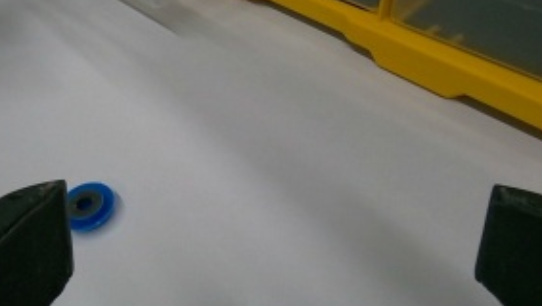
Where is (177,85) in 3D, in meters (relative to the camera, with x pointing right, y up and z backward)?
(-0.063, 0.045, -0.272)

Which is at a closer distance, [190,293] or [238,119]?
[190,293]

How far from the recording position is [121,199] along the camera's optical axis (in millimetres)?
211

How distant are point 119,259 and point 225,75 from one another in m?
0.14

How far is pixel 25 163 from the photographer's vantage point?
0.754 ft

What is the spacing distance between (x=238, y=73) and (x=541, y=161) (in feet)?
0.58

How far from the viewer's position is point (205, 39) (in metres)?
0.31

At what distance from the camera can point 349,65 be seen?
0.28 m

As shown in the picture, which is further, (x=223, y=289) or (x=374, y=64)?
(x=374, y=64)

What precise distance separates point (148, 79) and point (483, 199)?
210mm

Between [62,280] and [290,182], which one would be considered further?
[290,182]

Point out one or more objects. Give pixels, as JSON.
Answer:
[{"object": "ring", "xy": [89, 207]}]

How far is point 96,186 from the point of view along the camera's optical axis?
0.21m

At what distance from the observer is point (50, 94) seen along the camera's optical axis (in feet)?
0.89

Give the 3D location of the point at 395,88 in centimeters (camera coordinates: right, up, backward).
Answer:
(7.5, 3.9, -26.2)

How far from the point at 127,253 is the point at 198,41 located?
0.573 feet

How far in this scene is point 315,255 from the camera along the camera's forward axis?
0.19 meters

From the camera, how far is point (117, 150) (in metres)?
0.23
